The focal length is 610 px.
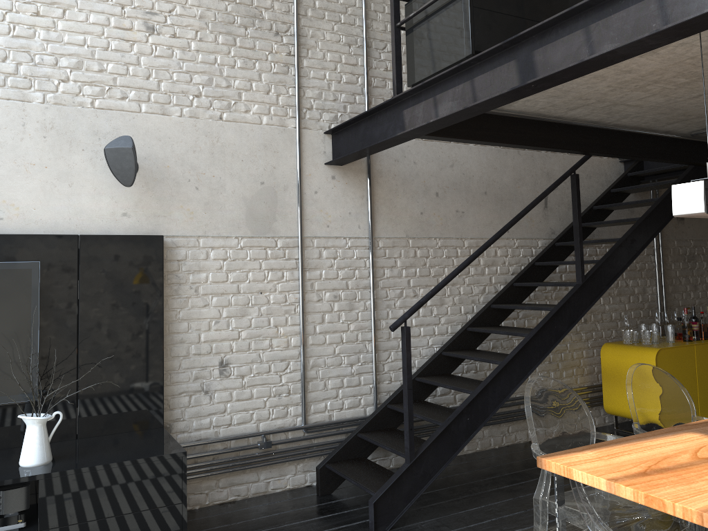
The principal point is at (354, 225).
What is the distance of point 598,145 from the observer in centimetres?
438

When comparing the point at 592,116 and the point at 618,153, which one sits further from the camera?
the point at 618,153

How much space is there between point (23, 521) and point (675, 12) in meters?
3.50

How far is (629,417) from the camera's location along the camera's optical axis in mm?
5283

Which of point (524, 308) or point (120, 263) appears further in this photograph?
point (524, 308)

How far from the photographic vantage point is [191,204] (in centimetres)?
400

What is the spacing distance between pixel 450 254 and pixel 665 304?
2665 millimetres

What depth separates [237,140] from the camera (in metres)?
4.19

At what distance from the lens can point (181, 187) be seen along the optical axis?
3.98 m

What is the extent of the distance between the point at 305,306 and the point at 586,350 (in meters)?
2.84

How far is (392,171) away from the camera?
15.6ft

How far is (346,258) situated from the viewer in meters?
4.51

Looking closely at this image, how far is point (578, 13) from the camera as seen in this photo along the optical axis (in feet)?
8.20

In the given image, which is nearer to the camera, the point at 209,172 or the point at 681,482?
the point at 681,482

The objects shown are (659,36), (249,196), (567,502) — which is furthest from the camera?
(249,196)

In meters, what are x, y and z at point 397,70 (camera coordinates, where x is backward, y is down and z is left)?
(-3.68, -0.94, -0.26)

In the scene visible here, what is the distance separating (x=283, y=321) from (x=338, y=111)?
160 centimetres

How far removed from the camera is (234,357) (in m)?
4.06

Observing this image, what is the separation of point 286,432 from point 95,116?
7.90 ft

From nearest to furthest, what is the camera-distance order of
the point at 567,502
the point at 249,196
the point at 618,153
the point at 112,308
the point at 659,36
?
the point at 659,36, the point at 567,502, the point at 112,308, the point at 249,196, the point at 618,153

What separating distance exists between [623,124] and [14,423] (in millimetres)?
4360

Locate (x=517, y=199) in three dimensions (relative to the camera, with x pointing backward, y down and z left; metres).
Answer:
(-5.35, -0.23, -1.43)

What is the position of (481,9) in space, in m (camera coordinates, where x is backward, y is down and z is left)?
(-3.21, -1.13, -0.67)
